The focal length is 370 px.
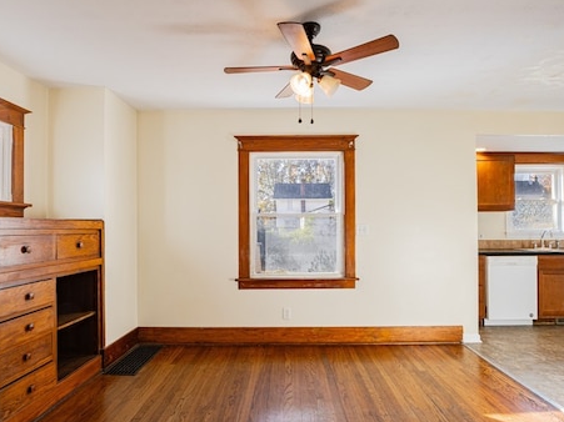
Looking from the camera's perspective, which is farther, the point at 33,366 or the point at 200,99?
the point at 200,99

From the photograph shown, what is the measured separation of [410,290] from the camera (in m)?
3.82

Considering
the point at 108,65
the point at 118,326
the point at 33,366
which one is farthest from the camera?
the point at 118,326

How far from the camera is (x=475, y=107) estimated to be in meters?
3.83

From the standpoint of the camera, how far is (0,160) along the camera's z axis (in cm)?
290

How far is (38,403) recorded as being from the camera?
2.36 meters

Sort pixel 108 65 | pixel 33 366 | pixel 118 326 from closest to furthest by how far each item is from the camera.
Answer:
1. pixel 33 366
2. pixel 108 65
3. pixel 118 326

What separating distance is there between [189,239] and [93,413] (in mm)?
1872

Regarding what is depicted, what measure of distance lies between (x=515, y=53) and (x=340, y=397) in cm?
276

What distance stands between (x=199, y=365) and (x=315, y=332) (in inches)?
47.8

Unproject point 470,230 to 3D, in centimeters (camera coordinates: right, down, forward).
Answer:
(199, 21, 385)

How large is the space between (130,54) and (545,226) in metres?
5.73

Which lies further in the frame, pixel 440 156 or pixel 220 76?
pixel 440 156

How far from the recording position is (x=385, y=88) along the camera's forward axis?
10.8ft

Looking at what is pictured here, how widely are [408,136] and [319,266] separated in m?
1.67

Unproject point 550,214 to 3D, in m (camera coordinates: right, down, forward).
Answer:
(3.95, 0.05, 5.32)

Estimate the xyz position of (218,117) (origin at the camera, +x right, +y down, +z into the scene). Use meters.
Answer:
(-0.67, -0.97, 4.00)

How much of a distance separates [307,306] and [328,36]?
2.54 m

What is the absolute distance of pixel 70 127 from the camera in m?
3.36

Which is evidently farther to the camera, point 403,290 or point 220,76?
point 403,290

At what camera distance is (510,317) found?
4408 mm

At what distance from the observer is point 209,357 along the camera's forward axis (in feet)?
11.3

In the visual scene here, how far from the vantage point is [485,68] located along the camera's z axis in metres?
2.89
